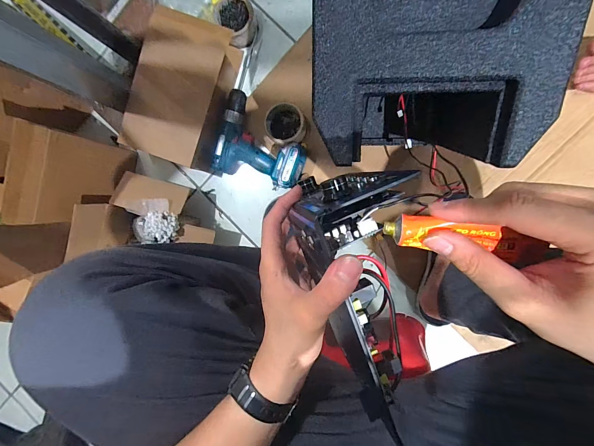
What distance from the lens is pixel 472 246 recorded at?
0.574ft

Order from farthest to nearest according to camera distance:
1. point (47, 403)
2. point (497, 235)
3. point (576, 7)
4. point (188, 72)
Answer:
point (188, 72) → point (576, 7) → point (47, 403) → point (497, 235)

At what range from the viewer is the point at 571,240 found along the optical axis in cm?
14.2

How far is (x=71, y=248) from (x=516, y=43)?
738 millimetres

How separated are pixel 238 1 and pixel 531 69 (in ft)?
1.994

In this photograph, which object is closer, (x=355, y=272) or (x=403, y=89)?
(x=355, y=272)

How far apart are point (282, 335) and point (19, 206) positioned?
0.524 meters

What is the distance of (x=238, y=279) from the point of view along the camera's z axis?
36.7 centimetres

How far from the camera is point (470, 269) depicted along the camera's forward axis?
0.177m

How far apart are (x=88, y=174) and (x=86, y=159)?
0.100 ft

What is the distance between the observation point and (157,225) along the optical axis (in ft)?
1.958

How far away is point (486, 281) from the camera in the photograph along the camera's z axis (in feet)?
0.568

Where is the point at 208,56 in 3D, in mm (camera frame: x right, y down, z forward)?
(-178, -335, 594)

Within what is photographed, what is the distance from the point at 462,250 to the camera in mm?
177

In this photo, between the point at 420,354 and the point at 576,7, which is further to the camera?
the point at 420,354

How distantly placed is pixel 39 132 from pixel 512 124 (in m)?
0.685

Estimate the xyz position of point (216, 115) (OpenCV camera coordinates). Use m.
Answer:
(-0.173, -0.230, 0.634)

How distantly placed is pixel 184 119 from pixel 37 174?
0.268m

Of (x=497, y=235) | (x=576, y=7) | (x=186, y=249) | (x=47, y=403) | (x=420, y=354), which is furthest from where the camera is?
(x=420, y=354)

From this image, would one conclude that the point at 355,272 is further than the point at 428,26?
No

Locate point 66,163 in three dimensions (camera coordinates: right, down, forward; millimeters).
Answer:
(-432, -111, 554)

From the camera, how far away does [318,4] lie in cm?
28.5

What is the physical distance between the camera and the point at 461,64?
0.296 m
